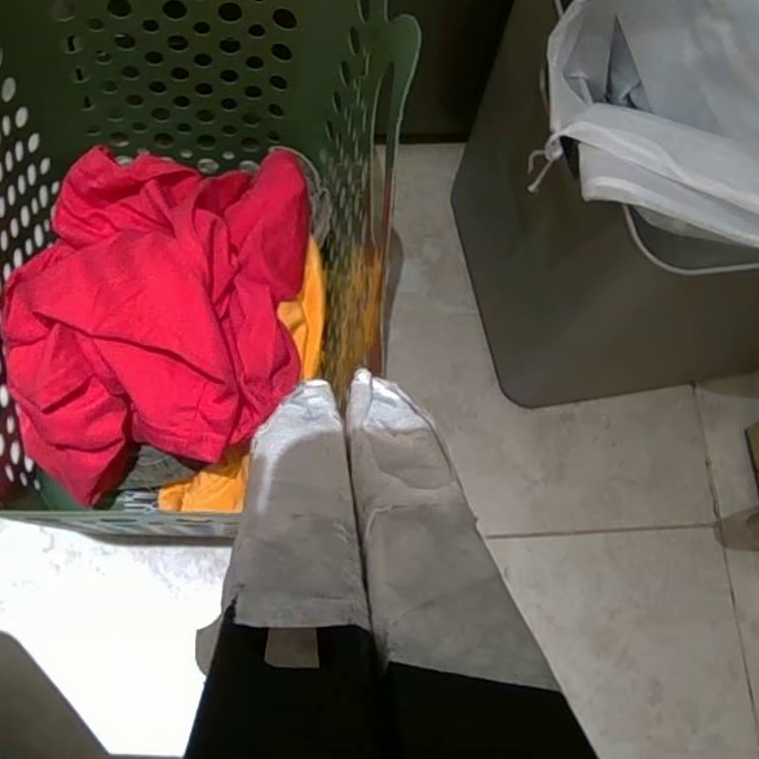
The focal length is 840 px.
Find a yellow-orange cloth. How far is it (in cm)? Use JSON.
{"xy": [198, 491], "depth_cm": 66.0}
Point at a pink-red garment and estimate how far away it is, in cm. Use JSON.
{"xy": [151, 356], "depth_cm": 53.4}
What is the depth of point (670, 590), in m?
0.708
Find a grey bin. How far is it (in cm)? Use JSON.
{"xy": [629, 308], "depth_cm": 51.9}
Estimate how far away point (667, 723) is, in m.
0.678
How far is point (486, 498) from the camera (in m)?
0.723
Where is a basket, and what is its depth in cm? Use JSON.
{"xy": [193, 65], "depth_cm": 63.5}
